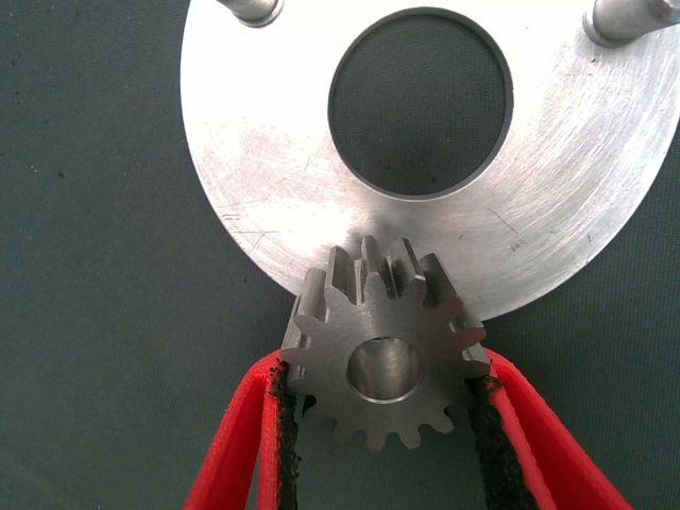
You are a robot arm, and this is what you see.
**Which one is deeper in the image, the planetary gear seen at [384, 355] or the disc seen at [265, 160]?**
The disc is farther.

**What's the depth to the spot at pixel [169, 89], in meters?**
0.120 meters from the camera.

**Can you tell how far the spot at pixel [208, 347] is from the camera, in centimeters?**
Looks like 15.1 centimeters.

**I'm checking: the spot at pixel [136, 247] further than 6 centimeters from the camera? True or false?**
True.

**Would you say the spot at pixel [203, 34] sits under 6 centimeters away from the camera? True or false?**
False.

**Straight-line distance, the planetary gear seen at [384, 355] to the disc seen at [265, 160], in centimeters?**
The distance is about 6.9 centimeters.

